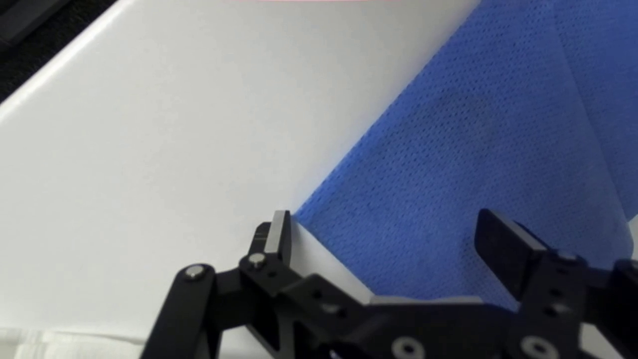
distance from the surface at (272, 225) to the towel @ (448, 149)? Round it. About 0.11 meters.
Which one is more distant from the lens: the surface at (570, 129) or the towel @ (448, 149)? The surface at (570, 129), I'd say.
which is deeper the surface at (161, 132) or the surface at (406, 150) It's the surface at (406, 150).
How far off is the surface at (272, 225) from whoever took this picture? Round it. Somewhere near 0.14 meters.
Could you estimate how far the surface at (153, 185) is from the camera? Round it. It's 0.13 meters away.
